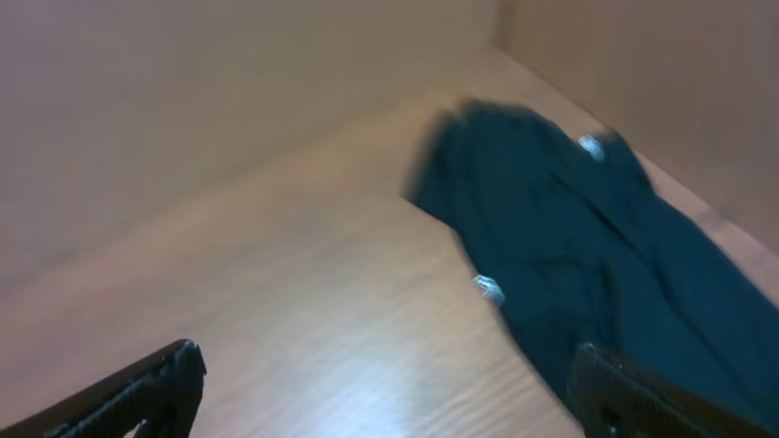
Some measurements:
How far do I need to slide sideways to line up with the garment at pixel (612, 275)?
Right 23.4 cm.
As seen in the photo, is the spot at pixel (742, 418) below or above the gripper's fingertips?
Below.
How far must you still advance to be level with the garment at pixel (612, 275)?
27.6 cm.
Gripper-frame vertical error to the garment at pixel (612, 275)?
Down 15.3 cm.
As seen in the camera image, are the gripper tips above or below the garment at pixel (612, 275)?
Below.
